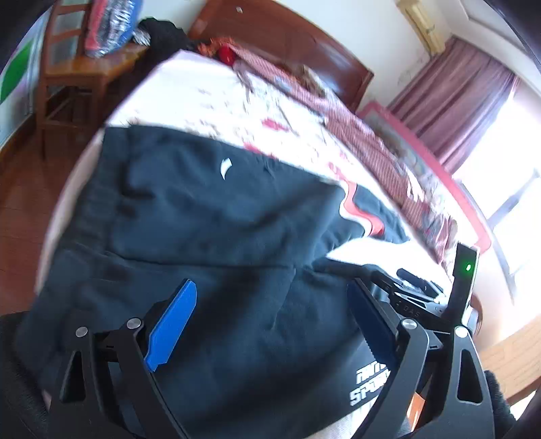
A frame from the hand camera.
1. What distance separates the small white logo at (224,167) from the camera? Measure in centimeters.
28.7
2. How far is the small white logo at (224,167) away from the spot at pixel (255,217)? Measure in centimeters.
9.3
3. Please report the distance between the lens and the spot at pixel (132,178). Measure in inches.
6.9
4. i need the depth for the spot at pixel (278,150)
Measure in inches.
19.2
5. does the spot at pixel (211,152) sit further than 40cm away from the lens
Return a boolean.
False
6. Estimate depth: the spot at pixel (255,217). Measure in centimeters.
25.7
